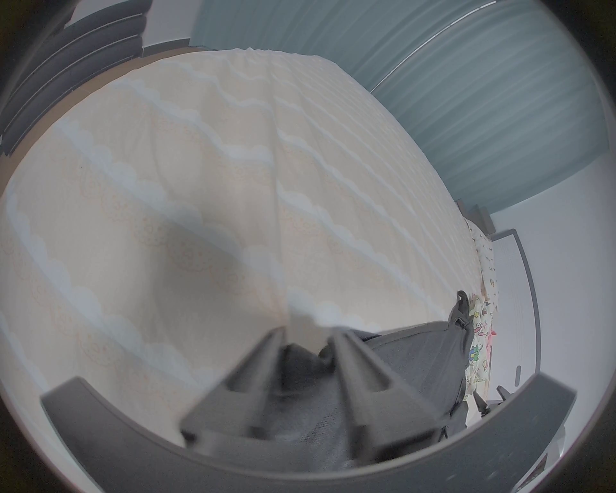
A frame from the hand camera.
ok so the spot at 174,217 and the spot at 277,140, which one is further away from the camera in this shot The spot at 277,140.
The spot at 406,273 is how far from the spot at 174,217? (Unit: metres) Around 0.251 m.
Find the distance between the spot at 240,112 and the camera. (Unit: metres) Around 0.138 m.
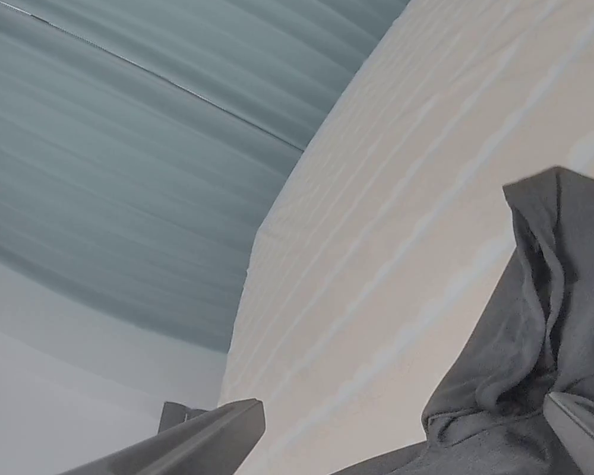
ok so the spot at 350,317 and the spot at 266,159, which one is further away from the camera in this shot The spot at 266,159.
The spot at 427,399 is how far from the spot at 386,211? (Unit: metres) Around 0.201 m.
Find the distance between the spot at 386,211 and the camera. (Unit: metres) Around 0.314 m.
